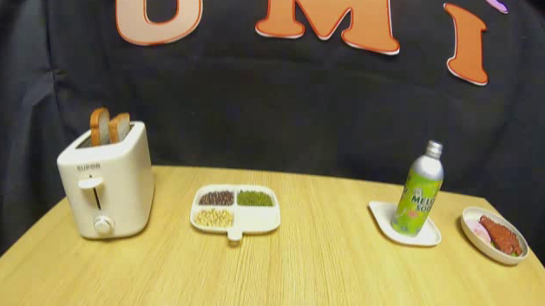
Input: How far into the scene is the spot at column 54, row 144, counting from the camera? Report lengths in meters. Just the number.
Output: 0.737
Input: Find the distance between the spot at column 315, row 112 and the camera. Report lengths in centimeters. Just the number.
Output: 76.2
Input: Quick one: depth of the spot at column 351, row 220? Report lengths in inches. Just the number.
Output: 21.3
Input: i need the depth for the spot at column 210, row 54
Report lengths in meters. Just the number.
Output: 0.722
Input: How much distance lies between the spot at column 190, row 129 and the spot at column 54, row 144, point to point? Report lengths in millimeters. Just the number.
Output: 463
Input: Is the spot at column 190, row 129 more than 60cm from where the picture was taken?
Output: Yes
